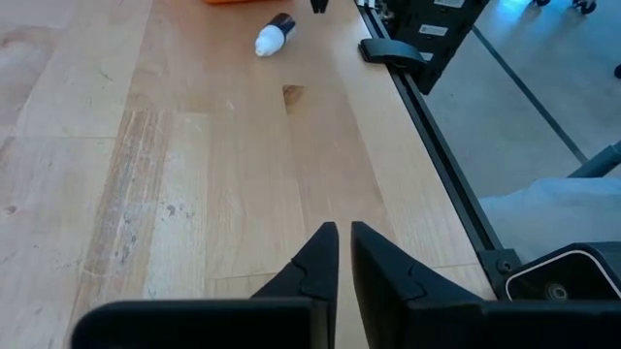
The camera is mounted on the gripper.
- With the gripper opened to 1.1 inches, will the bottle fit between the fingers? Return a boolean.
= true
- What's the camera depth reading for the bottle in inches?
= 9
